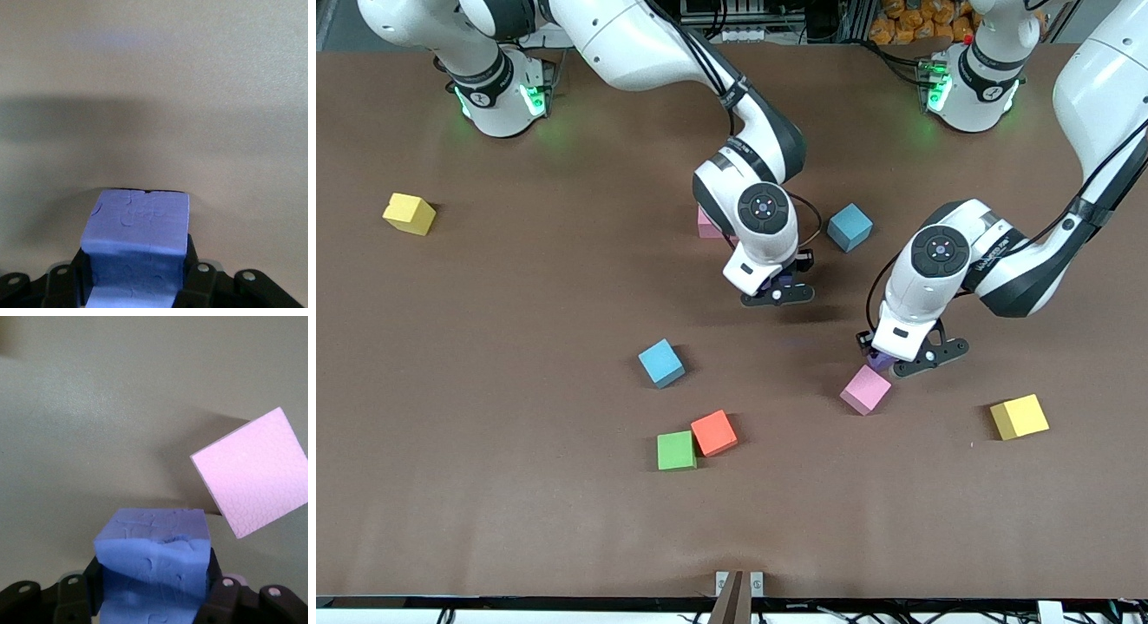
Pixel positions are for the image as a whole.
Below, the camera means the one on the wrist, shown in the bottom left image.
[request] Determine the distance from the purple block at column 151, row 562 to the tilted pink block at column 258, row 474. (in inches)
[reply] Around 3.2 inches.
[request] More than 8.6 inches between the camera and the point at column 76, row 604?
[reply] No
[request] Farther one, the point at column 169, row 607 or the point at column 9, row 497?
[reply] The point at column 9, row 497 is further.
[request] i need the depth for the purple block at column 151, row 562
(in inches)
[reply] Somewhere near 5.1 inches.
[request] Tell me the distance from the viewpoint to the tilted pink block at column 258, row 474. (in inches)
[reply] 5.7 inches, roughly.
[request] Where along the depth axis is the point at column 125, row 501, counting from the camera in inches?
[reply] Approximately 8.6 inches.
